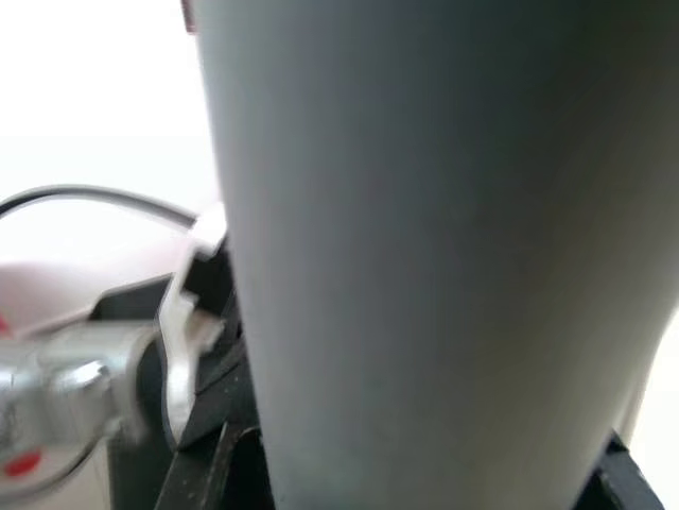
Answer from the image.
3 cm — is the surface at (641, 358) closer than that to the camera?
Answer: No
Find the distance between the surface at (482, 485) and the camera. Reply in plain English.
Answer: 6.1 cm.
Looking at this photo, what's the depth of the surface at (525, 466)? Reply in plain English.
Answer: 6.0 cm.
How far does the camera sit from the surface at (610, 491)? Reply in plain English.
Answer: The depth is 6.3 cm.
